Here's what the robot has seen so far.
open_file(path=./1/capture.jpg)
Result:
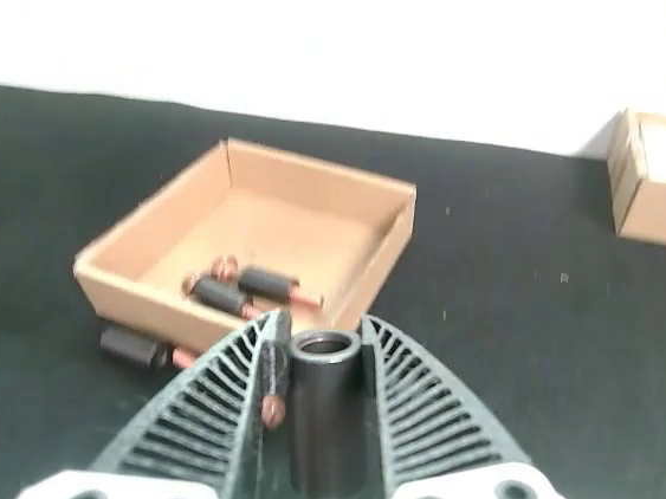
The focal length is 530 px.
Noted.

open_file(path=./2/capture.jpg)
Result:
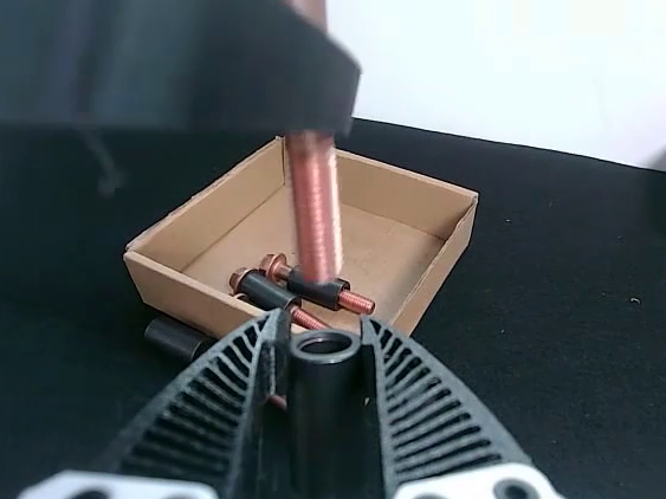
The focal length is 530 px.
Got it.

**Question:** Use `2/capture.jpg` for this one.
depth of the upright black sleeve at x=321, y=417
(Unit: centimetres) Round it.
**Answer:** About 12 centimeters.

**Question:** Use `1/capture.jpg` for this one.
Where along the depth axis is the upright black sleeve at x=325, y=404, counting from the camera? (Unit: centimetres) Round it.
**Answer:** Depth: 13 centimeters.

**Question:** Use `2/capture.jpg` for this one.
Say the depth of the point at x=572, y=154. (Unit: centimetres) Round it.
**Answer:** The camera is 48 centimeters from the point at x=572, y=154.

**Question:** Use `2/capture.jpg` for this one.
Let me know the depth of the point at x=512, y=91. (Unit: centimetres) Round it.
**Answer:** That's 46 centimeters.

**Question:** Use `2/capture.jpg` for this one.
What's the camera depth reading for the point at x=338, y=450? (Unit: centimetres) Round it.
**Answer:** That's 13 centimeters.

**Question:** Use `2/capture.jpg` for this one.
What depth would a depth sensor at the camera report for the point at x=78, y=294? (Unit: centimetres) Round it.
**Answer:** I'd estimate 35 centimeters.

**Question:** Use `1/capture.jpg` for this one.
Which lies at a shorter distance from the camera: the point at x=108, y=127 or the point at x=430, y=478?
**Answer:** The point at x=430, y=478 is the nearer one.

